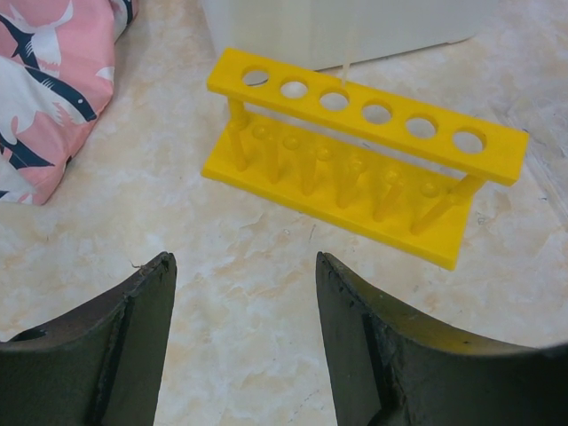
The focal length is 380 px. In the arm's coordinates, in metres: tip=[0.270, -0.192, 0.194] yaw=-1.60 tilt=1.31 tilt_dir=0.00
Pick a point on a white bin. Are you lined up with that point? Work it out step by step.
White bin: pixel (295, 31)
Spot straight below the gripper: (265, 330)
Offset right in the picture ≈ 0.034 m
Offset up in the picture ≈ 0.247 m
Picture right, in the arm's axes = (cos(yaw), sin(yaw)) = (cos(-1.60), sin(-1.60)) = (-0.029, -1.000)
Picture up, in the arm's axes = (-sin(yaw), cos(yaw)) = (1.000, -0.029)
Move = offset right × picture right + offset up × picture up = 0.034 × (-0.029, -1.000) + 0.247 × (1.000, -0.029) = (0.246, -0.041) m
New position = tip + move = (0.270, -0.192) + (0.246, -0.041) = (0.516, -0.233) m
Distance to move = √(0.246² + (-0.041)²) = 0.249 m
Lined up (within 0.02 m)? 0.249 ≥ 0.02, so no
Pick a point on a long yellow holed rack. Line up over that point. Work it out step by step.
Long yellow holed rack: pixel (394, 201)
Spot straight below the gripper: (265, 330)
Offset right in the picture ≈ 0.107 m
Offset up in the picture ≈ 0.095 m
Picture right, in the arm's axes = (cos(yaw), sin(yaw)) = (cos(-1.60), sin(-1.60)) = (-0.029, -1.000)
Picture up, in the arm's axes = (-sin(yaw), cos(yaw)) = (1.000, -0.029)
Move = offset right × picture right + offset up × picture up = 0.107 × (-0.029, -1.000) + 0.095 × (1.000, -0.029) = (0.092, -0.110) m
New position = tip + move = (0.270, -0.192) + (0.092, -0.110) = (0.362, -0.302) m
Distance to move = √(0.092² + (-0.110)²) = 0.143 m
Lined up before moving (within 0.02 m)? 0.143 ≥ 0.02, so no
